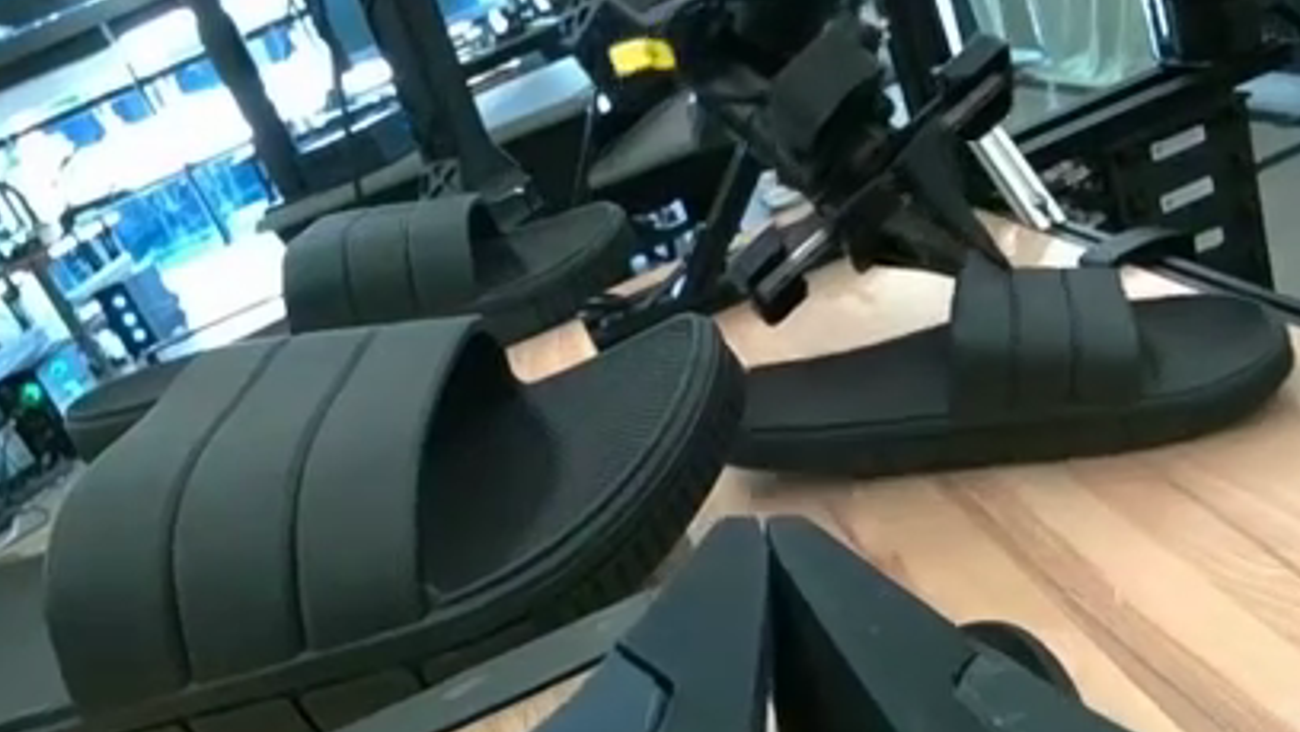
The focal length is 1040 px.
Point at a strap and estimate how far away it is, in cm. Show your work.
Position in the image: (1049, 356)
Opposite edges: (953, 337), (1138, 337)
Size in the image = 1138 − 953 = 185 px
Physical size ≈ 7.6 cm
Distance from the camera = focal length × physical size ÷ size in the image = 1040 × 7.6 ÷ 185 = 42.7 cm
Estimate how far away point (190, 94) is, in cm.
485.8
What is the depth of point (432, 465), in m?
0.215
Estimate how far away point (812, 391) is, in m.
0.525
